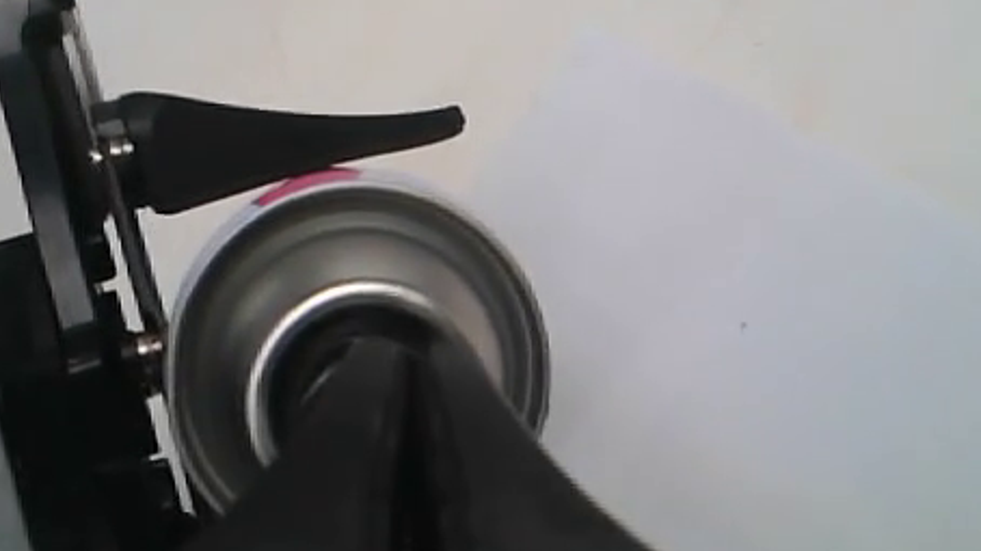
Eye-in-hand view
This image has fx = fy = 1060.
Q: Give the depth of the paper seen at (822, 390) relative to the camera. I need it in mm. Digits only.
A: 263
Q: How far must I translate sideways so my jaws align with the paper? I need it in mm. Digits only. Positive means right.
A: 104
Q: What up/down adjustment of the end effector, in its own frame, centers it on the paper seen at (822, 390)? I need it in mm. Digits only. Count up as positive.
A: -67
